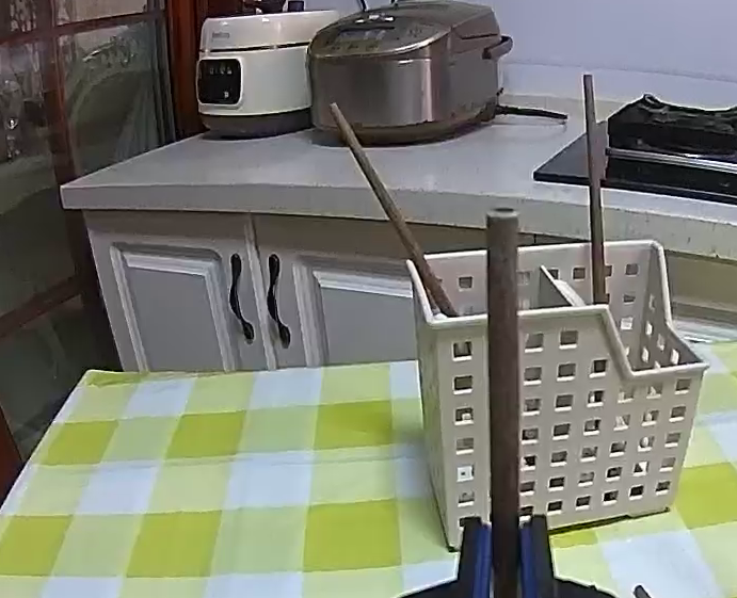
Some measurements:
**Question:** Please tell me whether the surface at column 517, row 59 or the surface at column 92, row 503 is farther from the camera. Return JSON.
**Answer:** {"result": "surface at column 517, row 59"}

**Question:** Nearer to camera: the surface at column 338, row 147, or the surface at column 253, row 458? Return JSON.
**Answer:** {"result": "surface at column 253, row 458"}

**Question:** How far does the camera sit from the surface at column 512, row 0? Report lengths in centimetres. Return JSON.
**Answer:** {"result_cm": 113.6}

**Question:** Tell me the distance from the viewpoint to the surface at column 436, row 82. Report lengths in centimetres. Return JSON.
**Answer:** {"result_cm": 92.3}

**Question:** Is the surface at column 9, row 405 at less than 200 centimeters from the camera? Return JSON.
**Answer:** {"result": true}

